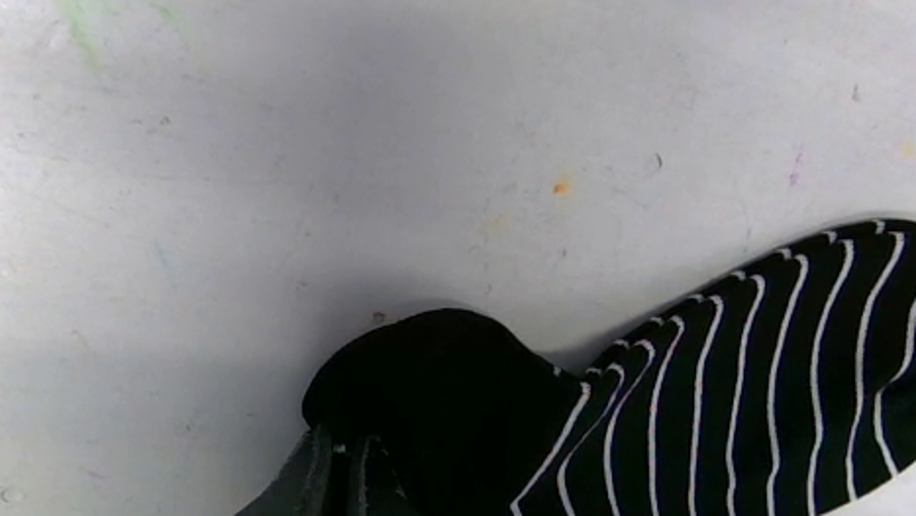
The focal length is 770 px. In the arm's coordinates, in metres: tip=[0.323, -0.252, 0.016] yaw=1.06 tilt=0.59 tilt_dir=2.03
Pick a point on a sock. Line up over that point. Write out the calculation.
Sock: at (797, 383)
Where the gripper would land: (335, 433)
Error right in the picture ≈ 0.112 m
Error up in the picture ≈ -0.001 m
Picture right, in the arm's axes = (cos(yaw), sin(yaw)) = (cos(1.06), sin(1.06)) = (0.489, 0.872)
Picture up, in the arm's axes = (-sin(yaw), cos(yaw)) = (-0.872, 0.489)
Move = error right × picture right + error up × picture up = 0.112 × (0.489, 0.872) + (-0.001) × (-0.872, 0.489) = (0.056, 0.097) m
Target = tip + move = (0.323, -0.252) + (0.056, 0.097) = (0.379, -0.155) m
Distance to move = √(0.056² + 0.097²) = 0.112 m
Already lined up (within 0.02 m)? 0.112 ≥ 0.02, so no
